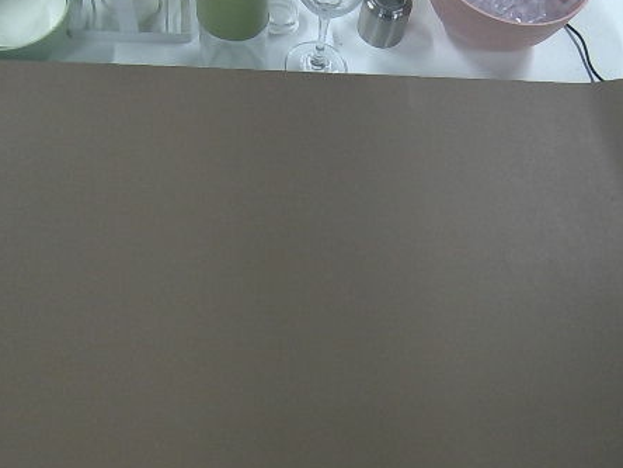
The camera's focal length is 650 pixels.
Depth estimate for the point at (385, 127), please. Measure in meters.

0.616 m.

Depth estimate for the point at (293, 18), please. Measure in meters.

0.777 m.

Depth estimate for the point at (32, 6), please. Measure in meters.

0.720 m.

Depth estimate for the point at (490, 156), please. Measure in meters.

0.614 m.

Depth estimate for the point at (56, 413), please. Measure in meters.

0.479 m.

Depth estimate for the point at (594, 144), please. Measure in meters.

0.633 m.

